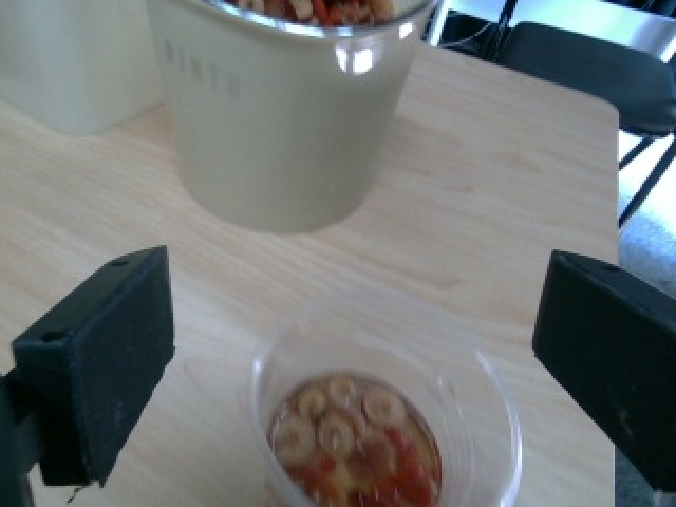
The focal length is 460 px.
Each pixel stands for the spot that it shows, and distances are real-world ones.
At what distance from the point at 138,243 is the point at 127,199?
0.041 meters

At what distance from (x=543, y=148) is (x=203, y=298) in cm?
32.6

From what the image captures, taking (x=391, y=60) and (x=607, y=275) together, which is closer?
(x=607, y=275)

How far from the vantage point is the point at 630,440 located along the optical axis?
77mm

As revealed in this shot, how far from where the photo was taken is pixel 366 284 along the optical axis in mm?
271

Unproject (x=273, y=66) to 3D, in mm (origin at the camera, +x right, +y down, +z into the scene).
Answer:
(-29, -85, 206)

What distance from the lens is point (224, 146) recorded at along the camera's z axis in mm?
247

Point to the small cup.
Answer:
(385, 406)

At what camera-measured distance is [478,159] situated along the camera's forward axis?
1.264 feet

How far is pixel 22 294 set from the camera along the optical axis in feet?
0.741

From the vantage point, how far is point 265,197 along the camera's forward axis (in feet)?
0.874

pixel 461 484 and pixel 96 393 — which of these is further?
pixel 461 484

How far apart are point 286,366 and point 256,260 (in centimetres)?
7.1

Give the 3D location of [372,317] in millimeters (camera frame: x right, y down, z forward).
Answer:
(19, 36, 255)

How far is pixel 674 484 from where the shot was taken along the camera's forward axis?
7.0cm

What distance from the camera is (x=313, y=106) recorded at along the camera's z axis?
225 mm

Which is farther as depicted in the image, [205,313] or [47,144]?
[47,144]

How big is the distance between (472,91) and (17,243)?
0.416 metres
